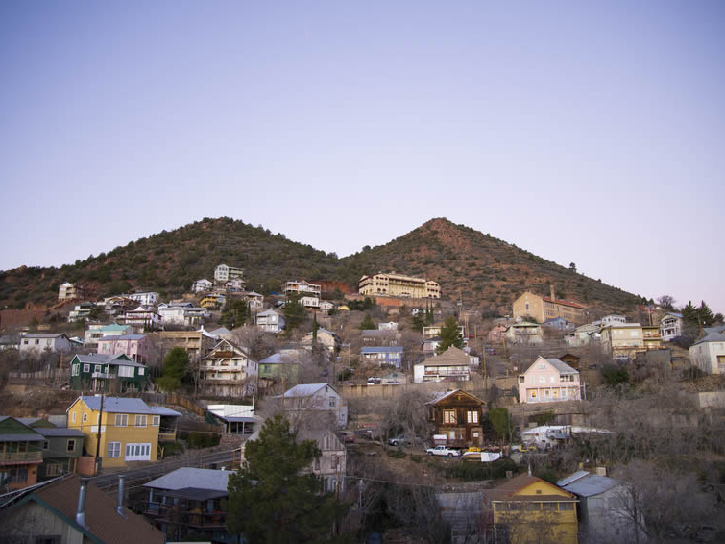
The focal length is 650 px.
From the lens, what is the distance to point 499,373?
61.9m

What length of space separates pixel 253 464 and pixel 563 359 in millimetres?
38703

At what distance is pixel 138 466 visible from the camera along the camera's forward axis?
129 ft

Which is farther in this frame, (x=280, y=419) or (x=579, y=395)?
(x=579, y=395)

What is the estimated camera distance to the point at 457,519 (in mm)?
35000

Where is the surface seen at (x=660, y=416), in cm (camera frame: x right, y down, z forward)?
(1983, 964, 4286)

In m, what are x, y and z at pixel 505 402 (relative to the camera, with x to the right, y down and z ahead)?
(11.91, 10.84, 53.62)

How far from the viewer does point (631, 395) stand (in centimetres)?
4830

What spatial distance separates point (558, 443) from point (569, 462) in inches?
98.5

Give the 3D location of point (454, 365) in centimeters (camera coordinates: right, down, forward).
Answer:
(869, 884, 6073)

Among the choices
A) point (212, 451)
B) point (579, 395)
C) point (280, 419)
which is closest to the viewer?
point (280, 419)

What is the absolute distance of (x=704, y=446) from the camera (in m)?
40.3

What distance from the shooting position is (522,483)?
34.4 m

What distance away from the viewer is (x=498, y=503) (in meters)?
33.8

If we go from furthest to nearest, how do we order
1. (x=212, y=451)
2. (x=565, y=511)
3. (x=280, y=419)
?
(x=212, y=451) > (x=565, y=511) > (x=280, y=419)

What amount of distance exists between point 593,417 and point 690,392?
25.8ft

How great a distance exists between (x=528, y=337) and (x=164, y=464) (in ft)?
161

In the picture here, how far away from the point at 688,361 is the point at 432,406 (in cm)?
2387

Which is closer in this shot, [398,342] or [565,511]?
[565,511]

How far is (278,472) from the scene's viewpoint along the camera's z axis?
25.7 metres

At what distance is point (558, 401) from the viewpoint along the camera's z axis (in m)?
51.8

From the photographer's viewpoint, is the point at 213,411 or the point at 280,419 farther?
the point at 213,411

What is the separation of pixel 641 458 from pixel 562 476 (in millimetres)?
5089
